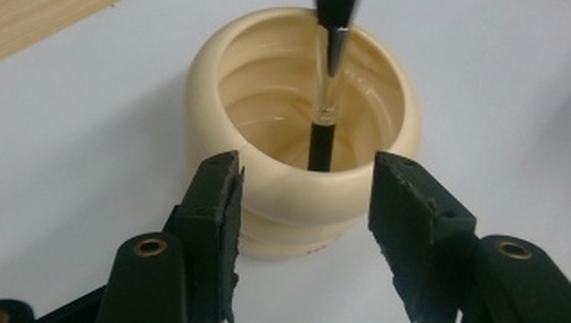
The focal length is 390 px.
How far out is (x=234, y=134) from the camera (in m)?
0.139

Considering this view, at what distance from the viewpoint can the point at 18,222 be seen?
20.1 cm

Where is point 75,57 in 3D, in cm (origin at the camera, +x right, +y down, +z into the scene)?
(-13.9, -6.9, 25.0)

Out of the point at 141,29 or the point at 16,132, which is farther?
the point at 141,29

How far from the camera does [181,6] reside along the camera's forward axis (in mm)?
287

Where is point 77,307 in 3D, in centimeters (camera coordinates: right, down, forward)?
(-3.6, 2.6, 6.6)

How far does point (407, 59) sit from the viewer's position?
312 mm

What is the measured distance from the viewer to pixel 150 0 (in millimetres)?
284

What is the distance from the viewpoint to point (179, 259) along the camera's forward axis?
67 millimetres

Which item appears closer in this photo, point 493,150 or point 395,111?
point 395,111

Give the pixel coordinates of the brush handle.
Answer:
(323,136)

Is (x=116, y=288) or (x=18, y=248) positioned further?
(x=18, y=248)

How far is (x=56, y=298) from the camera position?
0.624ft

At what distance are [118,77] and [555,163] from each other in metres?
0.323

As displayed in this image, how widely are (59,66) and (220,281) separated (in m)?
0.231

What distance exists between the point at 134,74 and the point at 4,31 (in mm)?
113

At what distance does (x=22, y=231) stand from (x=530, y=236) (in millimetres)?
313

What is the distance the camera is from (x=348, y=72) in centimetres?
19.6
